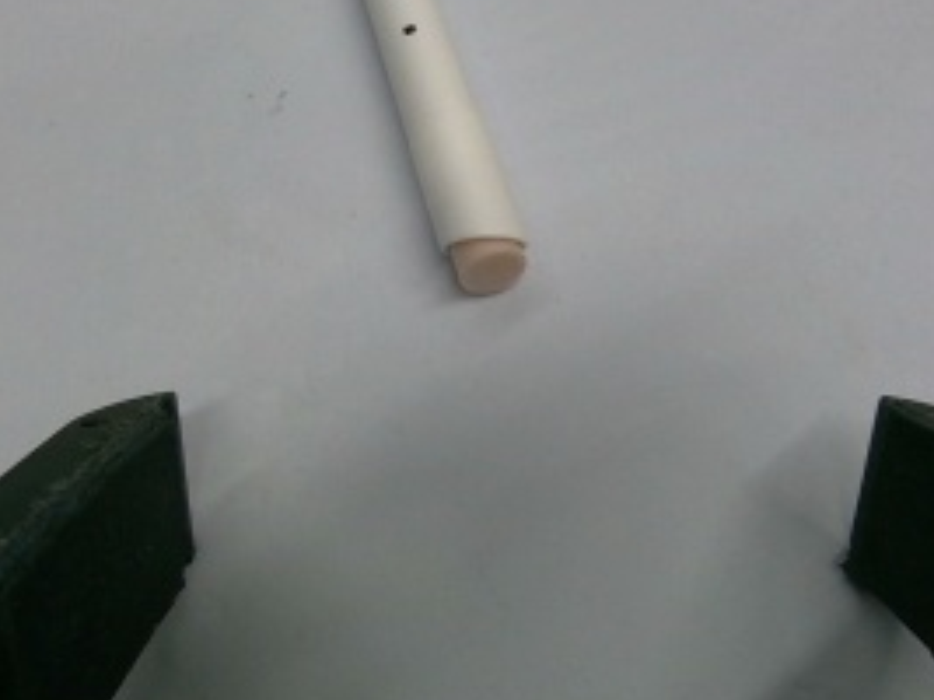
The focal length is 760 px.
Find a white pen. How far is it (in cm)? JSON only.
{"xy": [467, 197], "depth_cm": 11.4}
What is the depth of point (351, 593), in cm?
9.9
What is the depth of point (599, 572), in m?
0.100
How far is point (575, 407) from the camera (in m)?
0.111
